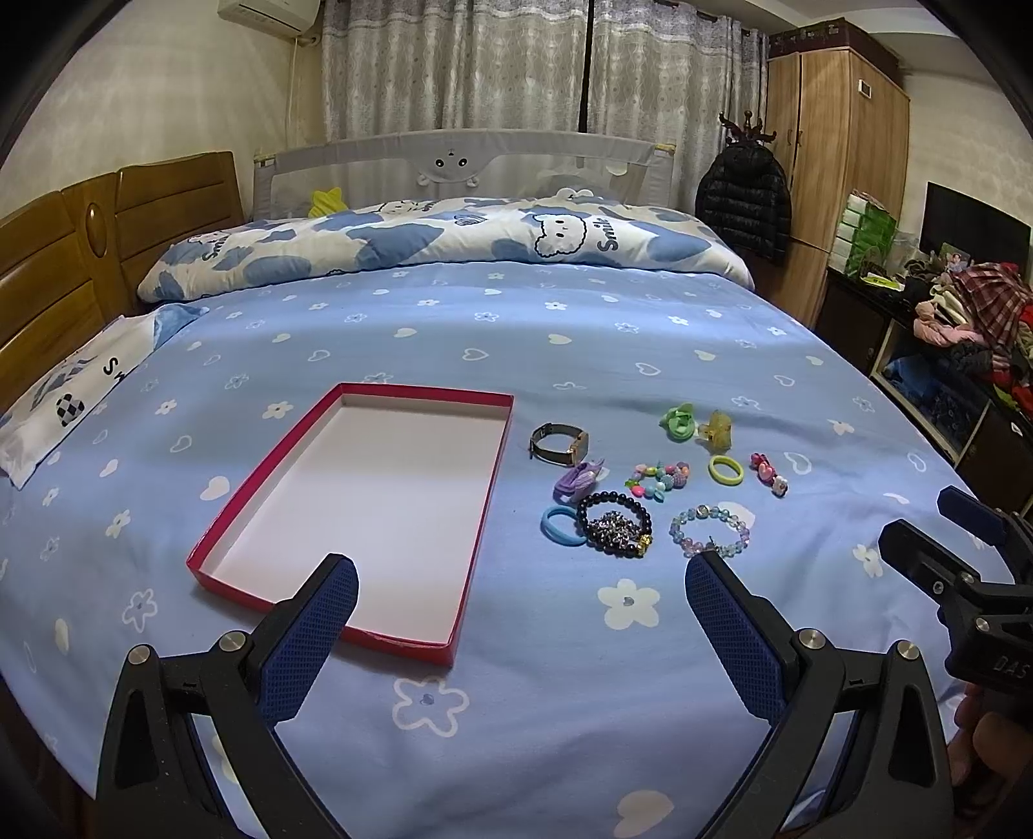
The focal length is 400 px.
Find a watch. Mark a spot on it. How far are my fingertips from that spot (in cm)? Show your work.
Where the fingertips would meet: pixel (522, 546), depth ≈ 13.1 cm
Watch: pixel (575, 452), depth ≈ 37.6 cm
Forward = object depth − fingertip depth = 37.6 − 13.1 = 24.5 cm
Right of the fingertips ≈ 5.0 cm
Down from the fingertips ≈ -2.5 cm
Total distance = √(forward² + right² + down²) = √(24.5² + 5.0² + (-2.5)²) = 25.1 cm
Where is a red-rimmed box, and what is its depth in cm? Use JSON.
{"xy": [381, 476], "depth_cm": 34.8}
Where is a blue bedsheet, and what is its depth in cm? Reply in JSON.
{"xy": [579, 715], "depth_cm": 18.1}
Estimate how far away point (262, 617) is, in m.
0.215
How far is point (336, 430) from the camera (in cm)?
40.4
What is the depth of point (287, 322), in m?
0.672
